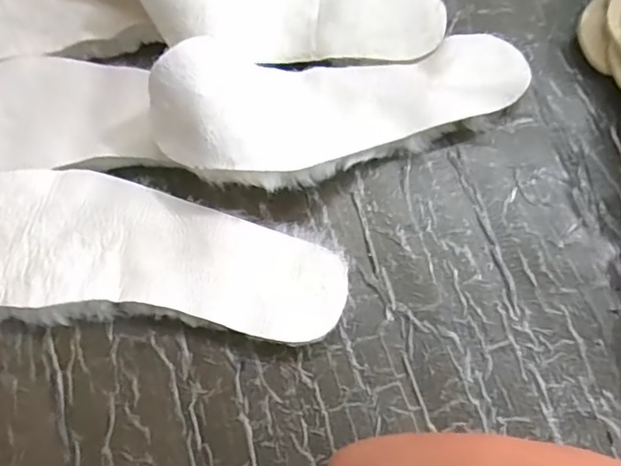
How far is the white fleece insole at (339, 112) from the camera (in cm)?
35.4
